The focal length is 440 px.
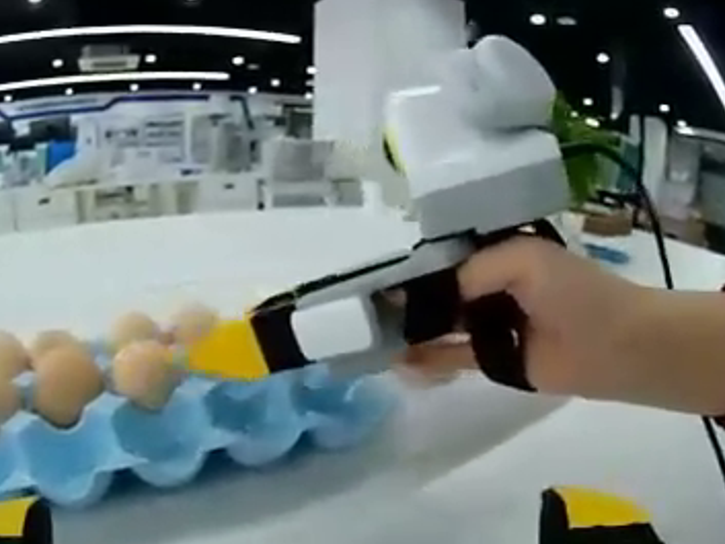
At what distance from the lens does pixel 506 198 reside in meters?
0.161

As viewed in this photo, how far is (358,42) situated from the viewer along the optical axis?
3.456 metres

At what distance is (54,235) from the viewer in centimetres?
79.0

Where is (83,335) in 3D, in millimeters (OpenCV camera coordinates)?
(-254, 57, 337)

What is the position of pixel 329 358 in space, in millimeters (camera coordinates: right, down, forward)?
(-13, 35, 173)

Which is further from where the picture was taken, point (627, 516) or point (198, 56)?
point (198, 56)

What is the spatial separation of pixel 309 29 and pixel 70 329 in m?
5.815

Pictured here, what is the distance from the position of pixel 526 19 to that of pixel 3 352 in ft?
17.056

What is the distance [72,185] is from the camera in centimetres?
230.8

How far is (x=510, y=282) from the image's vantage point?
16.8cm

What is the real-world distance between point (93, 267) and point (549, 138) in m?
0.622

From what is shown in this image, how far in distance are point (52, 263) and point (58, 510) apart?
0.566m

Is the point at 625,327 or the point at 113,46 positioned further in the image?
the point at 113,46

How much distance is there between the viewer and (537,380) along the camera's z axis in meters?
0.187

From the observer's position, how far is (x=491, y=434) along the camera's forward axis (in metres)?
0.258

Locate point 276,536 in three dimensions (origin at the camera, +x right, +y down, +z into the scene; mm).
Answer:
(-34, 117, 165)

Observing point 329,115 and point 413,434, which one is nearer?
point 413,434

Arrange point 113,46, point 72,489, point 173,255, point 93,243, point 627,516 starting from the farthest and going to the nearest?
point 113,46, point 93,243, point 173,255, point 72,489, point 627,516

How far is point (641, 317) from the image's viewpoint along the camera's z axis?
151 mm

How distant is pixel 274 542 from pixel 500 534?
106mm

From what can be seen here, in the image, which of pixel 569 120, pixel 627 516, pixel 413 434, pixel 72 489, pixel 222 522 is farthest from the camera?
pixel 569 120

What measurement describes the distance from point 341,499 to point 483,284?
0.403 ft

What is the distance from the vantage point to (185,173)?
2.860 m
